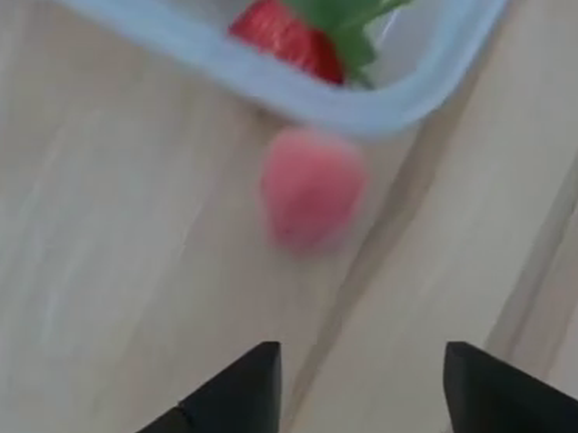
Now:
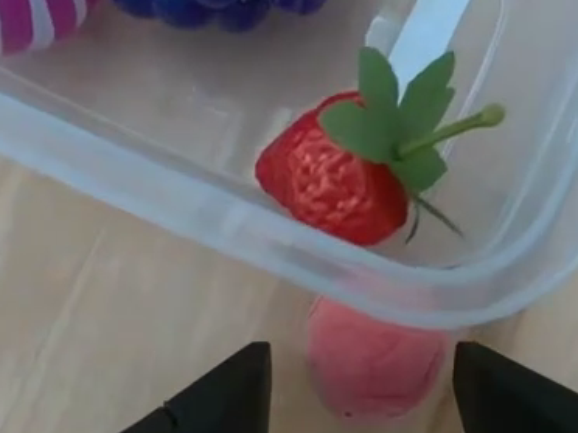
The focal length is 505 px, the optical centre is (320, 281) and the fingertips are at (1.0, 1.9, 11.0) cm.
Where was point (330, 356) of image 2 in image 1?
[280, 179]
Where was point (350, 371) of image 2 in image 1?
[291, 192]
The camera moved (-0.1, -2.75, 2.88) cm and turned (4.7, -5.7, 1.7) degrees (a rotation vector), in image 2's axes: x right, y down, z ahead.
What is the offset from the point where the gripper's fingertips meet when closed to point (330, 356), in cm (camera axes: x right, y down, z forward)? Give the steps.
Match in image 1: (280, 179)
Lens distortion: small
Corrected for the turn = (280, 179) rotated by (-4.7, 5.7, -1.7) degrees = (328, 222)
Shift in y = 222 - 356 = -134 px
Pixels from centre = 222 - 281 = -59 px
Depth = (focal length · move down - pixels from centre · move ahead) / shift = (505 · (-2.75) - (-59) · 2.88) / (-134) = (-1388.75 - (-169.92)) / (-134) = -1218.83 / (-134) = 9.1 cm
Right of the camera = (x - centre x) · depth / focal length = (330 - 320) · 9.1 / 505 = 0.2 cm
Down from the camera = (y - centre y) · depth / focal length = (356 - 281) · 9.1 / 505 = 1.4 cm
Offset = (right, down, depth) - fingertips = (0.2, 1.4, 9.1) - (1.0, 1.9, 11.0) = (-0.8, -0.5, -1.9) cm
Would the fingertips close on that exact spot? maybe
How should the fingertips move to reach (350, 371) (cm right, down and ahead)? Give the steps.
Match in image 1: (291, 192)
Lens distortion: small
Corrected for the turn = (291, 192) rotated by (-4.7, 5.7, -1.7) degrees = (339, 234)
Shift in y = 234 - 371 = -137 px
Pixels from centre = 234 - 281 = -47 px
Depth = (focal length · move down - pixels from centre · move ahead) / shift = (505 · (-2.75) - (-47) · 2.88) / (-137) = (-1388.75 - (-135.36)) / (-137) = -1253.39 / (-137) = 9.1 cm
Right of the camera = (x - centre x) · depth / focal length = (350 - 320) · 9.1 / 505 = 0.5 cm
Down from the camera = (y - centre y) · depth / focal length = (371 - 281) · 9.1 / 505 = 1.6 cm
Offset = (right, down, depth) - fingertips = (0.5, 1.6, 9.1) - (1.0, 1.9, 11.0) = (-0.5, -0.3, -1.9) cm
Would the fingertips close on that exact spot? yes
